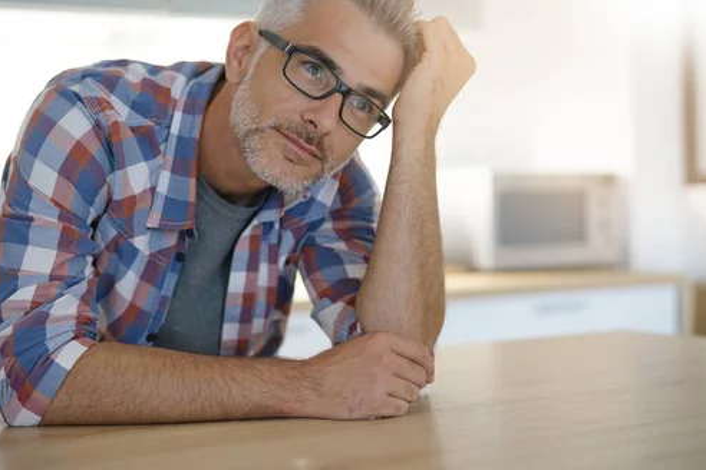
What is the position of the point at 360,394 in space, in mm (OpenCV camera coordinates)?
(9, 177, 1135)

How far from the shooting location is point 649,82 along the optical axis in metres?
3.56

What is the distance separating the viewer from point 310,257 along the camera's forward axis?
5.26 feet

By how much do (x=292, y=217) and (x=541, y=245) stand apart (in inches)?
77.8

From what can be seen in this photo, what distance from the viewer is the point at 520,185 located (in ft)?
10.9

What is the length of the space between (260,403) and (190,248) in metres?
0.44

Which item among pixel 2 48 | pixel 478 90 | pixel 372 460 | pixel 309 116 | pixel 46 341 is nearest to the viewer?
pixel 372 460

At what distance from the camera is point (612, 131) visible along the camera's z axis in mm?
3600

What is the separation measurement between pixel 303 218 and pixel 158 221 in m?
0.27

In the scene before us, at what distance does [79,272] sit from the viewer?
1239mm

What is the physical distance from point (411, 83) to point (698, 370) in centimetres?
59

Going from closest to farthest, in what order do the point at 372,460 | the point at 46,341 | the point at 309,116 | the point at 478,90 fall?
the point at 372,460 < the point at 46,341 < the point at 309,116 < the point at 478,90

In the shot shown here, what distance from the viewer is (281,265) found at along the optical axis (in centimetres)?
158

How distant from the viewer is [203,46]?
337 cm

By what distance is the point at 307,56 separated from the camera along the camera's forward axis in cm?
138

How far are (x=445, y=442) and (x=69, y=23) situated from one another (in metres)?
2.47

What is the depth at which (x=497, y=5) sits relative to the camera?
3754mm

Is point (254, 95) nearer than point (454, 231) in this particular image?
Yes

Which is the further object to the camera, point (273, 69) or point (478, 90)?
point (478, 90)

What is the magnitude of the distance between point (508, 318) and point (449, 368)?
155 cm

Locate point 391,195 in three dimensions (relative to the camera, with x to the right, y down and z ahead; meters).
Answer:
(0.06, -0.06, 1.49)

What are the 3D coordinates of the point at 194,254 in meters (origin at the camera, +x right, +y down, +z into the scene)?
(-0.23, 0.03, 1.51)

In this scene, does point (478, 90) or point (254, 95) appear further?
point (478, 90)
